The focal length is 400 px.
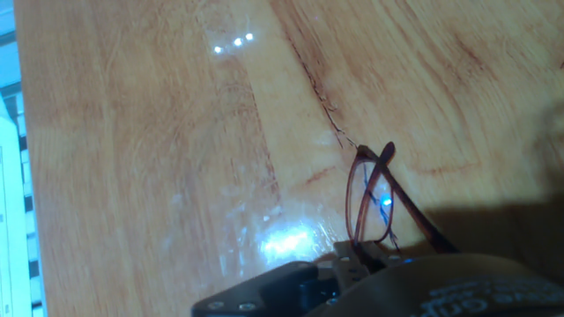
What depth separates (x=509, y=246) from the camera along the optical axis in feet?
0.724

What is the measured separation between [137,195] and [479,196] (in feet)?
0.692

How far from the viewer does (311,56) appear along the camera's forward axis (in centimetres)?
26.3

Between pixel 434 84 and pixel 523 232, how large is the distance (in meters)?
0.099

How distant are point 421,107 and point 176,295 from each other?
0.189 m

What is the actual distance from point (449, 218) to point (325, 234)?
7.2cm

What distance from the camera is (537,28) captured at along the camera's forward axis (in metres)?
0.243

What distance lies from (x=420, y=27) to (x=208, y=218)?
0.595ft

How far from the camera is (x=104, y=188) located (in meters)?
0.268

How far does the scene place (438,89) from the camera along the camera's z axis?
0.245 m

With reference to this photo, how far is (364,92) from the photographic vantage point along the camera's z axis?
25.2 centimetres

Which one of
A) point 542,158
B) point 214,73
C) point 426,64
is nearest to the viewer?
point 542,158

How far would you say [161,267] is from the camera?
250 millimetres

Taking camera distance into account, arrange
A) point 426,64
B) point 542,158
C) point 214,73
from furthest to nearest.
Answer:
point 214,73, point 426,64, point 542,158

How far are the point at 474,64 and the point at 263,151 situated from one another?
141mm

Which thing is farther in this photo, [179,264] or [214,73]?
[214,73]

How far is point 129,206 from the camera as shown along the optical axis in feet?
0.859

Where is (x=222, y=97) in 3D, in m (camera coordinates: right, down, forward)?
(-0.044, -0.042, 0.267)

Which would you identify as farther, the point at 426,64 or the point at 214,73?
the point at 214,73

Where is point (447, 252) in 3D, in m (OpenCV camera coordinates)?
(0.090, 0.052, 0.225)

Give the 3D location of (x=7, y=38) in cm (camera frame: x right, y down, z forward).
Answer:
(-21.8, -9.5, 30.9)

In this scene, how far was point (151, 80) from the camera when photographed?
279mm

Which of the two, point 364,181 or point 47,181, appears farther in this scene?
point 47,181
